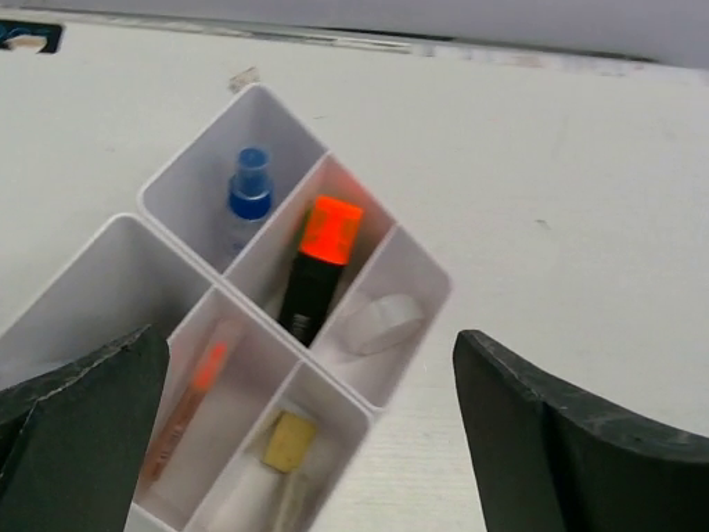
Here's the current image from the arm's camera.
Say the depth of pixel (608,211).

45.1 centimetres

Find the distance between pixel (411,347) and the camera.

32.6 centimetres

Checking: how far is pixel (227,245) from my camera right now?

30.6 centimetres

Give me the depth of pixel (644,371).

39.2 centimetres

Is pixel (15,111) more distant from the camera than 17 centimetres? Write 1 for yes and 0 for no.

1

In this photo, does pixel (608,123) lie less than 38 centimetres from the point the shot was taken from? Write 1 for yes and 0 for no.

0

